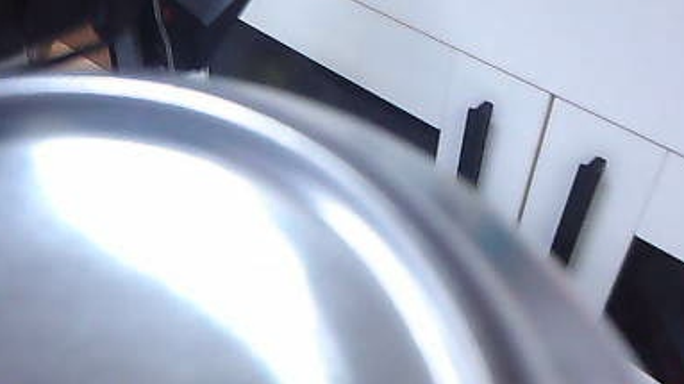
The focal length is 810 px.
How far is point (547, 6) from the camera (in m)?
0.454
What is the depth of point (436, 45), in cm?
53.1
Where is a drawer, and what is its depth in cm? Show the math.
Pixel: (579, 138)
Edge pixels: (530, 187), (634, 230)
Span in the image = √((634 − 530)² + (230 − 187)²) = 113 px
Real span ≈ 6.7 cm
Depth = focal length × real span ÷ span in the image = 810 × 6.7 ÷ 113 = 48.0 cm
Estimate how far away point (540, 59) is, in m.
0.476
